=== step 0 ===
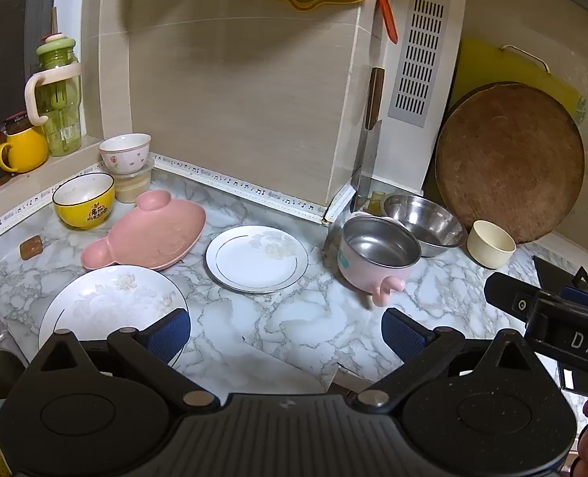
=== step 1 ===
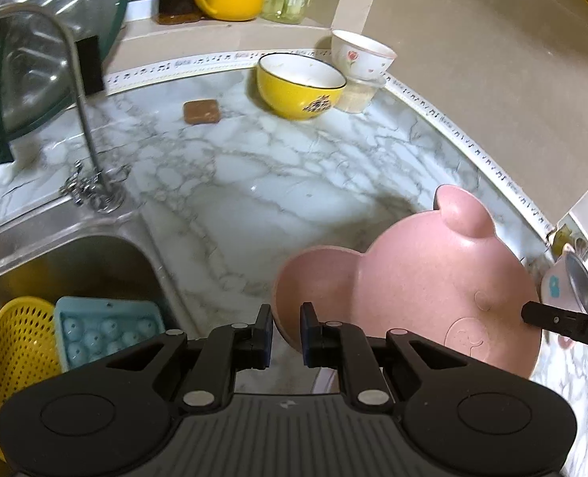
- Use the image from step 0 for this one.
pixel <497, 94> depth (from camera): 43.2 centimeters
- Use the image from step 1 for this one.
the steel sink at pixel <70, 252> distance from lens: 26.1 centimeters
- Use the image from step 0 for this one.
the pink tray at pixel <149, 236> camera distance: 47.8 centimeters
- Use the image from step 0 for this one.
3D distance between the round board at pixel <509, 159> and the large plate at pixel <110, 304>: 76.3 centimeters
